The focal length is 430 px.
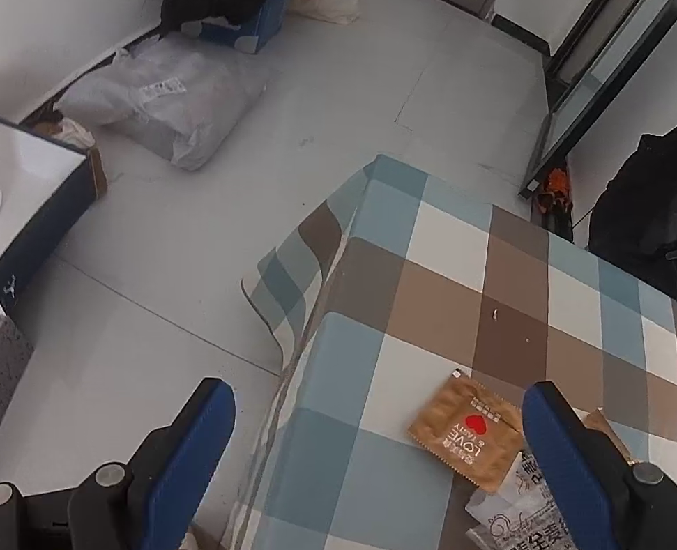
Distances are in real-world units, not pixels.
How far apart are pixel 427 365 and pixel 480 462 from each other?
7.0 cm

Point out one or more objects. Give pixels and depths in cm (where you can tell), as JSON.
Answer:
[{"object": "brown sachet", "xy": [468, 433], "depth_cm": 22.9}, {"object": "grey bag", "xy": [175, 102], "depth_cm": 75.8}, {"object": "clear wrapper", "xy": [530, 541]}]

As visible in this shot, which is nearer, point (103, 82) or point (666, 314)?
point (666, 314)

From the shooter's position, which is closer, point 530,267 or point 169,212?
point 530,267

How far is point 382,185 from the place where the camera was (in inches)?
13.13

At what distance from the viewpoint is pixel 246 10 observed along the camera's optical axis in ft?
2.799

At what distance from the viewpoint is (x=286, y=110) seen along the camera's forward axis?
102.5cm

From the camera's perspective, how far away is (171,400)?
60.2cm

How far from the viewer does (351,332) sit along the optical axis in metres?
0.258

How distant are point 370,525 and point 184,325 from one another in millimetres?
542

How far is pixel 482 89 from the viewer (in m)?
1.433

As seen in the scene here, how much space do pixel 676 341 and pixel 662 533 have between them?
42.8 centimetres

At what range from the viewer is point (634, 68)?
696mm

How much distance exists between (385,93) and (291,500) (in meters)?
1.218

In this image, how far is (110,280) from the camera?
66.5 centimetres

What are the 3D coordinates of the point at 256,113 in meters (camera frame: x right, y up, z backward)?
(-0.205, 0.390, -0.984)

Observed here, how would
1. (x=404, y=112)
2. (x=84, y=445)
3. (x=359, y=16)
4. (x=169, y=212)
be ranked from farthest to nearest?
(x=359, y=16)
(x=404, y=112)
(x=169, y=212)
(x=84, y=445)

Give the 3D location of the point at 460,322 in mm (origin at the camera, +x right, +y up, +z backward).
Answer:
(83, -33, -285)
